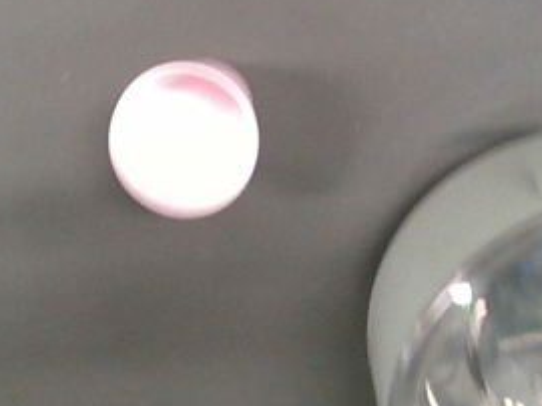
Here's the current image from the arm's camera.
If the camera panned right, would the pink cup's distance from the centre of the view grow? Yes.
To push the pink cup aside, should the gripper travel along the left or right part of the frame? Left.
